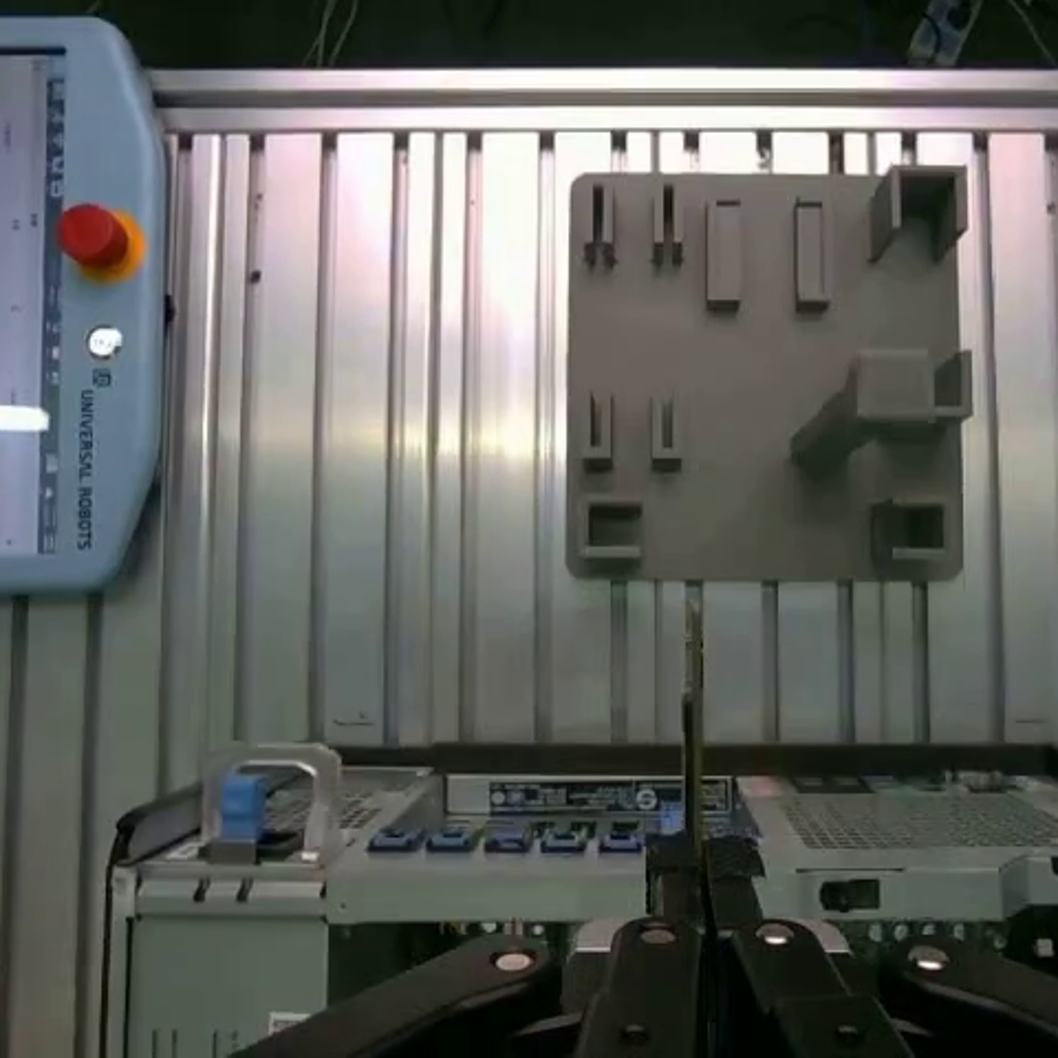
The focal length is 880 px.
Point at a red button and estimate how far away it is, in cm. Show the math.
Location: (89, 230)
Opposite edges: (92, 206), (92, 267)
Size in the image = 267 − 206 = 61 px
True size ≈ 3.0 cm
Distance = focal length × true size / size in the image = 880 × 3.0 / 61 = 43.3 cm
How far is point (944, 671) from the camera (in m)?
0.458
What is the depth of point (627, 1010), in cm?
9.3
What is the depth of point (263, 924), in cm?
28.6
